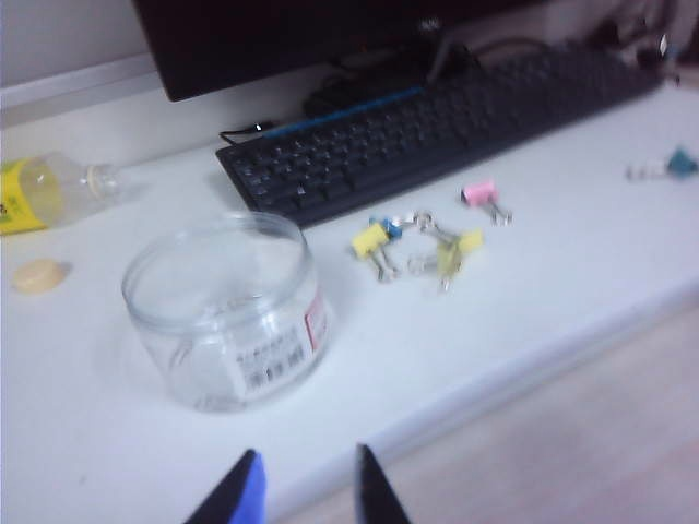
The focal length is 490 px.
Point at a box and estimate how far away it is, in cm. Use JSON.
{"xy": [230, 311], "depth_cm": 23.2}
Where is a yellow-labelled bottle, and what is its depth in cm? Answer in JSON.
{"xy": [44, 191], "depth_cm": 44.0}
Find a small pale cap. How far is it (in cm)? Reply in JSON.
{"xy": [38, 276], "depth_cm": 37.6}
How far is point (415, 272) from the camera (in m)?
0.334
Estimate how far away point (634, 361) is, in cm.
31.9
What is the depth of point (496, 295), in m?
0.306
